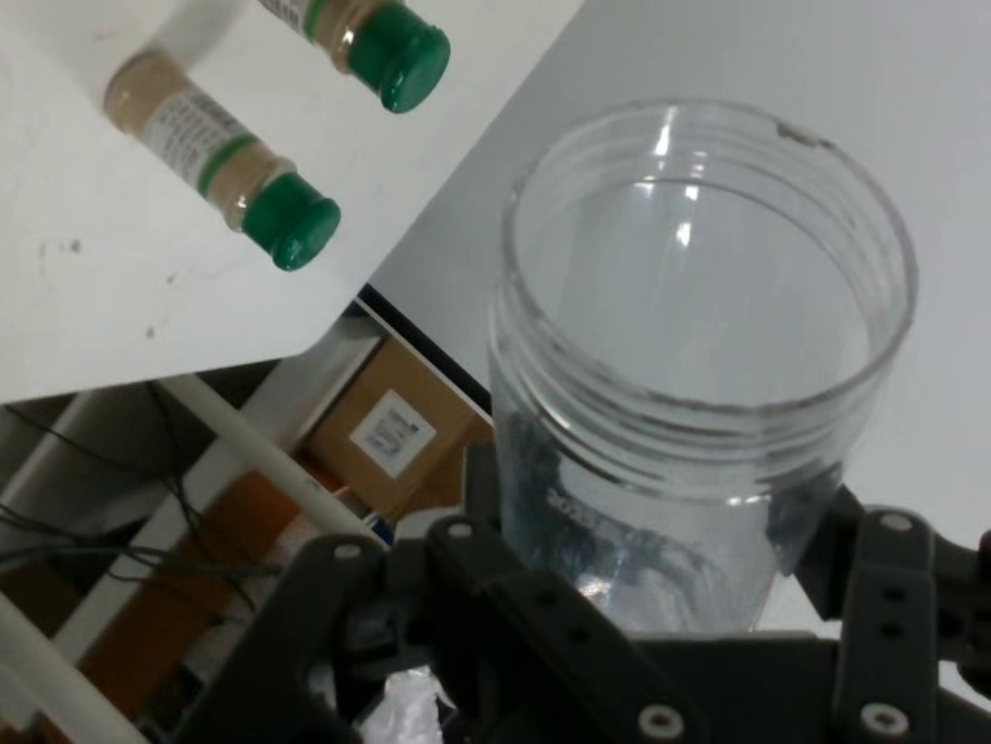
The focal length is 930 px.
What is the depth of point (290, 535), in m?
1.256
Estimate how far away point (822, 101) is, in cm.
95.1
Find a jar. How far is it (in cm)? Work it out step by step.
Position in the image: (256, 186)
Endpoints: (120, 69), (321, 249)
Span in pixels = √((321 − 120)² + (249 − 69)²) = 270 px
Actual span ≈ 10.7 cm
Depth = focal length × actual span ÷ span in pixels = 930 × 10.7 ÷ 270 = 36.9 cm
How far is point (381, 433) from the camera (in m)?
1.358
